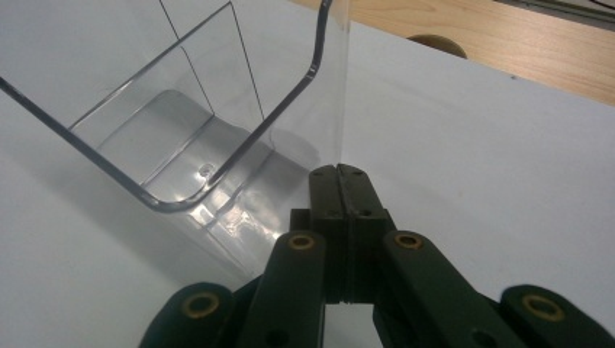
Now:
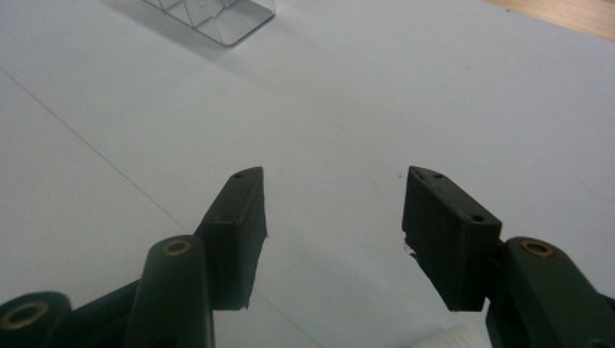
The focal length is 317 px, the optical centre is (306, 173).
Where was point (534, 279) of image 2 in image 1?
on the gripper
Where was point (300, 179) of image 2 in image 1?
out of view
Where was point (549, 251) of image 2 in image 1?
on the gripper
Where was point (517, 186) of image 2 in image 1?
out of view
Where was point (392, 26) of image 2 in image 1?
[341, 118]
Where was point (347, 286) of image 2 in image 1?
out of view
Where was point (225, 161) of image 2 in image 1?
out of view
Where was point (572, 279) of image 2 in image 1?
on the gripper
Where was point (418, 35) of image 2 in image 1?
[381, 132]
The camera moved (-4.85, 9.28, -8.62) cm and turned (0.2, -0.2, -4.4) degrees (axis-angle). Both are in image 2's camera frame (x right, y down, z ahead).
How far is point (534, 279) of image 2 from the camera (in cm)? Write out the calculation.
In image 1: it moves with the camera, so can't triangulate
Estimated depth ≈ 5.7 cm
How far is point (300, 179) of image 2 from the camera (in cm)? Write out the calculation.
In image 1: out of view, so can't triangulate
Estimated depth ≈ 18.9 cm
